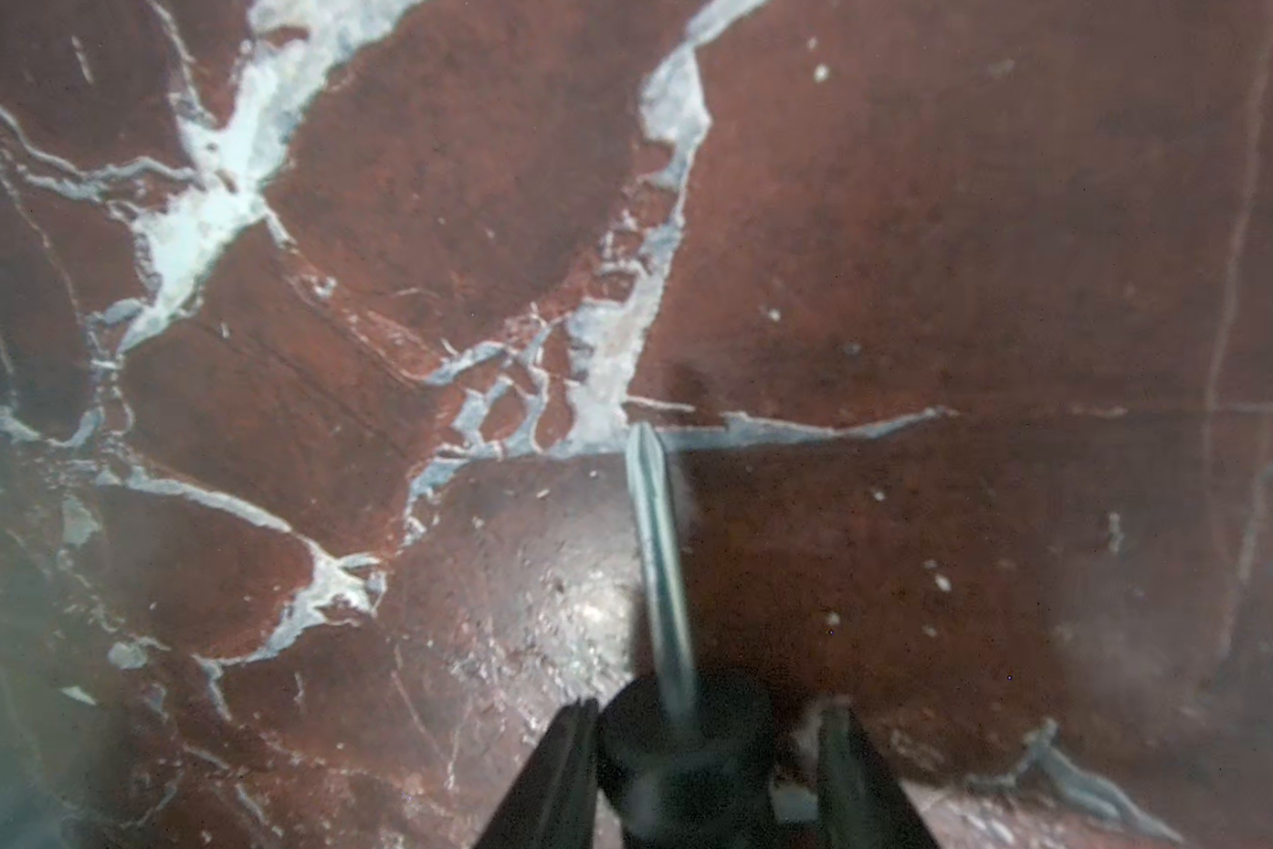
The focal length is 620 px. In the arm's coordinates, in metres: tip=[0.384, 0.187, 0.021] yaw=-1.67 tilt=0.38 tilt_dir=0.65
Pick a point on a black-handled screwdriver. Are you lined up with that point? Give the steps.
Black-handled screwdriver: at (663, 568)
Spot straight below the gripper: (705, 738)
Gap right in the picture ≈ -0.006 m
Gap up in the picture ≈ 0.028 m
Picture right, in the arm's axes = (cos(yaw), sin(yaw)) = (cos(-1.67), sin(-1.67)) = (-0.099, -0.995)
Picture up, in the arm's axes = (-sin(yaw), cos(yaw)) = (0.995, -0.099)
Move = gap right · picture right + gap up · picture up = -0.006 · (-0.099, -0.995) + 0.028 · (0.995, -0.099) = (0.028, 0.003) m
New position = tip + move = (0.384, 0.187) + (0.028, 0.003) = (0.412, 0.190) m
Length of the move = √(0.028² + 0.003²) = 0.028 m
Lined up (within 0.02 m)? 0.028 ≥ 0.02, so no
